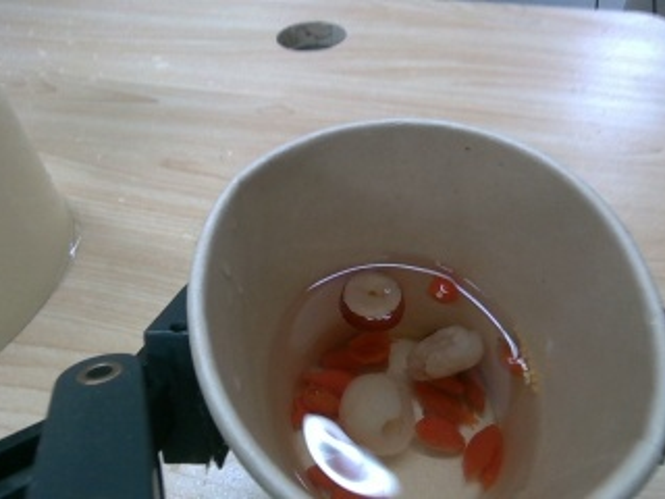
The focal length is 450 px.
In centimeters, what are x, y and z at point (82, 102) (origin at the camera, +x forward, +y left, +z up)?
(27.6, 14.9, 8.8)

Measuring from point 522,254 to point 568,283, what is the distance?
1.3 cm

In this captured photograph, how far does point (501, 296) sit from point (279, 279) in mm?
53

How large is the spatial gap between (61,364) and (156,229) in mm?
65

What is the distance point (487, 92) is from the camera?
0.26 metres

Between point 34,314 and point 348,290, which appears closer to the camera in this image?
point 348,290

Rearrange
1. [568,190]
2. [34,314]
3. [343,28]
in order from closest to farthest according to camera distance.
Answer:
[568,190] < [34,314] < [343,28]

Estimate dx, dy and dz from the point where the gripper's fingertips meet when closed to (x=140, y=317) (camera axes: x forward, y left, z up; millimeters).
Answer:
(57, 85, -16)

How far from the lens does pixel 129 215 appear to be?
20.6 centimetres

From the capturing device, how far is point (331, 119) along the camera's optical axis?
249 mm

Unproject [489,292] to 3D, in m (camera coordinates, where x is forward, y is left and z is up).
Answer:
(0.110, -0.039, -0.011)

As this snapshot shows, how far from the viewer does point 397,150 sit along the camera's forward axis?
0.10 meters

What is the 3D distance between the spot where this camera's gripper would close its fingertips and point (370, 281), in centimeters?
1.3

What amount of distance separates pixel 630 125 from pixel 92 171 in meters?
0.28

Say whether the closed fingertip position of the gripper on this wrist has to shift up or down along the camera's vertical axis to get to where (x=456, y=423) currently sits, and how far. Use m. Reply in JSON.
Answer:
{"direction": "down", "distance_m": 0.035}

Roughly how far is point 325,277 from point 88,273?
0.378ft

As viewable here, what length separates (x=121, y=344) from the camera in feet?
0.53

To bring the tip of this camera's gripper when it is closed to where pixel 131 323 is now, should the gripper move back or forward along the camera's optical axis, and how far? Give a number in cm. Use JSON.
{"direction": "forward", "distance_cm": 5.5}

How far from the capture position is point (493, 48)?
29.5 cm

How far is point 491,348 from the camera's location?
11.2 centimetres

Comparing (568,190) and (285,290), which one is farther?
(285,290)

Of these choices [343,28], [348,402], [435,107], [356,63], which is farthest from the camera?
[343,28]

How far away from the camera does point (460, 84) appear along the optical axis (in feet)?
0.88

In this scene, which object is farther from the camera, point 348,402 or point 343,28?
point 343,28

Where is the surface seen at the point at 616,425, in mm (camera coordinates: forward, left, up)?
(64, -42, -26)

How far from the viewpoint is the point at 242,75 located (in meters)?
0.29

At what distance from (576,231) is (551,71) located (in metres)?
0.24
